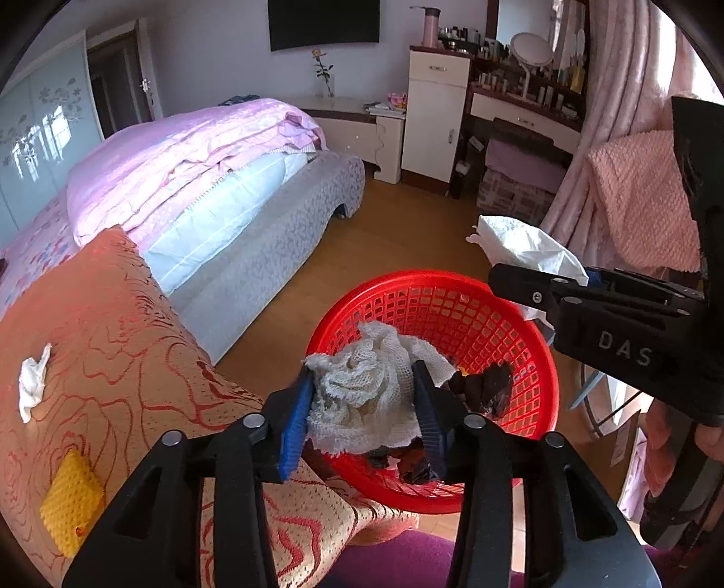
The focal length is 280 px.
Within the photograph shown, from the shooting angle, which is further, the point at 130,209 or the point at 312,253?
the point at 312,253

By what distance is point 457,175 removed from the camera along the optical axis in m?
1.28

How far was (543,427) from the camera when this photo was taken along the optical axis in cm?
16.4

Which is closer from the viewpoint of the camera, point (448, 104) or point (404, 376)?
point (404, 376)

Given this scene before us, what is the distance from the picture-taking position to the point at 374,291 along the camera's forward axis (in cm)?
24.7

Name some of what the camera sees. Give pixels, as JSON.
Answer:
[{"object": "yellow knitted square", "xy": [73, 507]}, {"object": "orange bedspread", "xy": [113, 317]}, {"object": "red mesh basket", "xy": [407, 282]}, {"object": "crumpled white mesh cloth", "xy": [358, 398]}, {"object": "crumpled white tissue", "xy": [33, 382]}]

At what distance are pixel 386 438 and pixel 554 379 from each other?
0.550 ft

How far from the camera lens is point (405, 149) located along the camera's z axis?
51.03 inches

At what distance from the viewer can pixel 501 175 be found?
117.0 centimetres

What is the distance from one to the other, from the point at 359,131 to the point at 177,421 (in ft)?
5.09

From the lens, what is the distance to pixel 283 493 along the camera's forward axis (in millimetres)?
103

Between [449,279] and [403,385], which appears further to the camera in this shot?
[449,279]

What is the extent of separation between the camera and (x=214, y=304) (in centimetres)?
67.2

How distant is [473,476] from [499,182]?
146.3 cm

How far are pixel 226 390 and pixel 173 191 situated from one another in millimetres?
650

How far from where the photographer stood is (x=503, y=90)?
0.92 meters

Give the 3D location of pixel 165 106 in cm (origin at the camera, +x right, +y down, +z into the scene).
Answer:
(-263.4, -261.3, 231.8)

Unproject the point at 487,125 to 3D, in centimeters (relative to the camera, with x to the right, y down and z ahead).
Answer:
(68.8, -96.5, 119.7)
